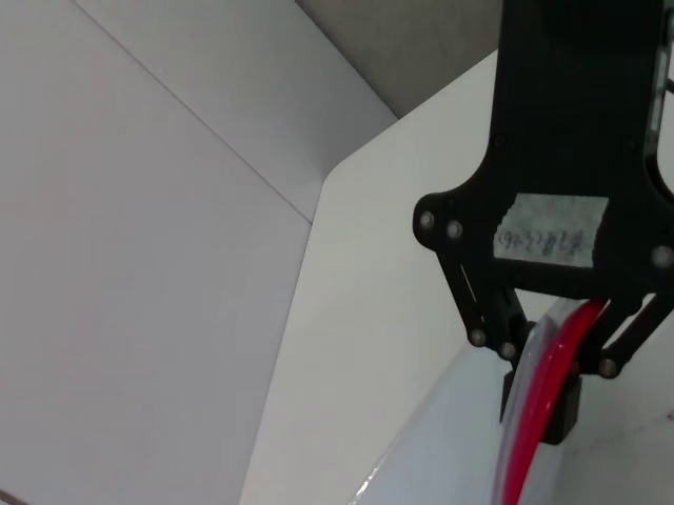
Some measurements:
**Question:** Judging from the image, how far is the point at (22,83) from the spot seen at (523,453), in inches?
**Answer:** ~17.3 inches

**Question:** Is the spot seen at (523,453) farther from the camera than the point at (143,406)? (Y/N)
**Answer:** N

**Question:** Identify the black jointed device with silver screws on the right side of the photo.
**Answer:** It is a robot gripper.

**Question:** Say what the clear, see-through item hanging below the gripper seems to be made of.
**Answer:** Clear plastic

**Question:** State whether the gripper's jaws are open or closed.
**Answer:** The gripper is closed, pinching a strip with a red edge.

